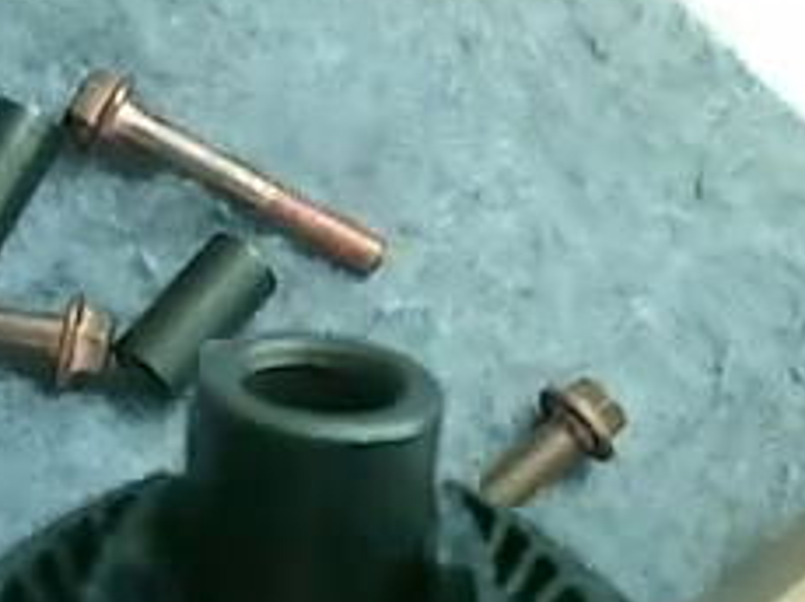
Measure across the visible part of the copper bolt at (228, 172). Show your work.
Real span ≈ 7.4 cm
Edges: (75, 96), (382, 249)
Span in pixels = √((382 - 75)² + (249 - 96)²) = 343 px
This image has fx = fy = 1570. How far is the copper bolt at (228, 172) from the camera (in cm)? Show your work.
Depth = focal length × real span / span in pixels = 1570 × 7.4 / 343 = 33.9 cm
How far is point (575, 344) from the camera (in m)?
0.355
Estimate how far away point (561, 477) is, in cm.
34.3
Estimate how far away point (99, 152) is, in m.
0.346
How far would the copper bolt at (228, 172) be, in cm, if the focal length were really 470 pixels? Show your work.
Depth = focal length × real span / span in pixels = 470 × 7.4 / 343 = 10.1 cm
